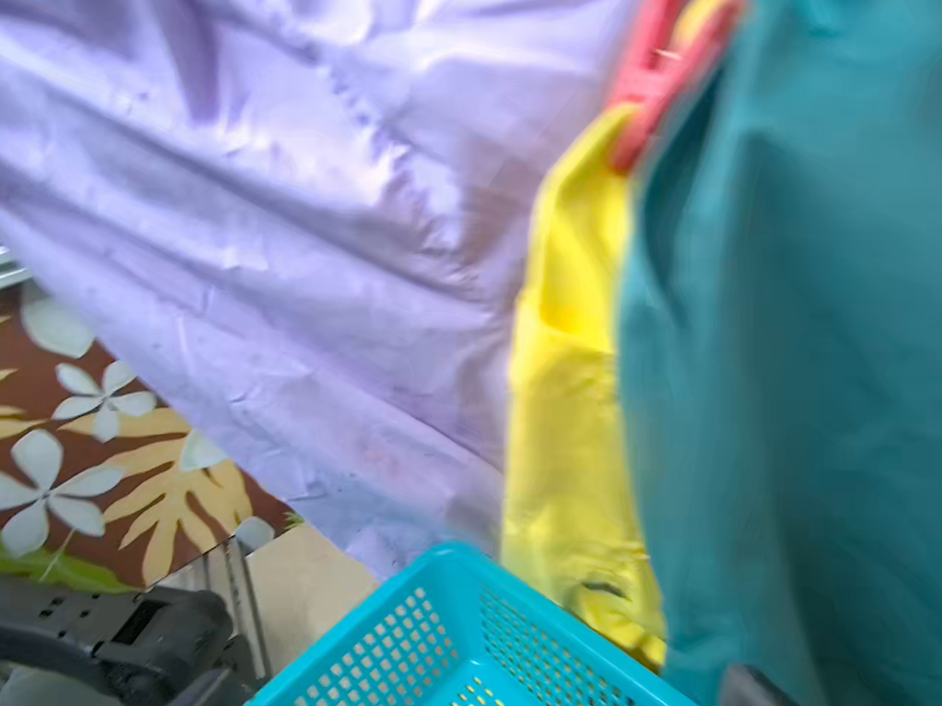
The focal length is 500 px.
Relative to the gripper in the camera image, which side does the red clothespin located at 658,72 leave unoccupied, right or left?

left

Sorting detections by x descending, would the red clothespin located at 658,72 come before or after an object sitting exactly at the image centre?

before

